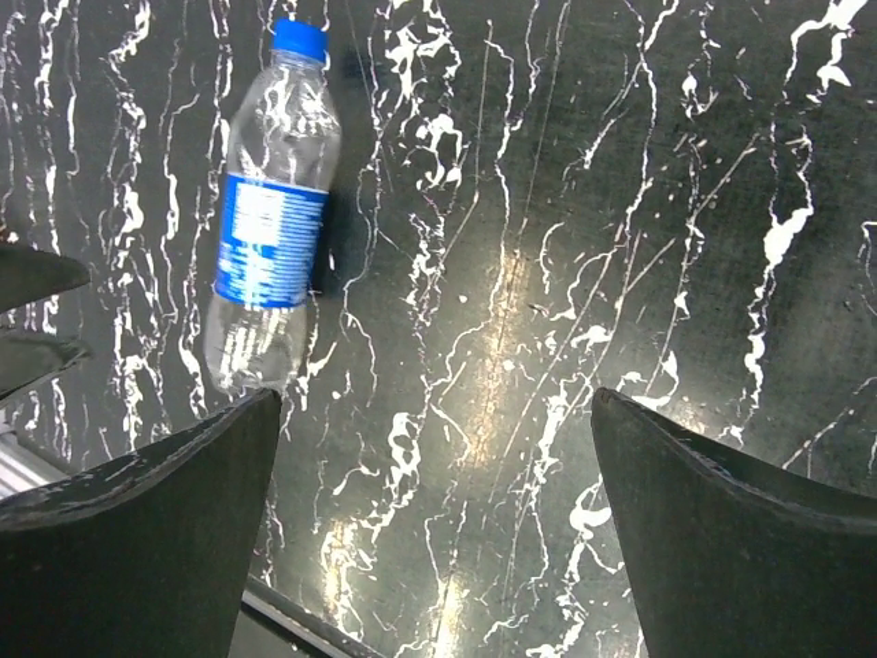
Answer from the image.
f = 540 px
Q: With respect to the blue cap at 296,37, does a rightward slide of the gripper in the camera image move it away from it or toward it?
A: away from it
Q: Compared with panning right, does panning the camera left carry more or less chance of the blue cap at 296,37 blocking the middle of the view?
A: more
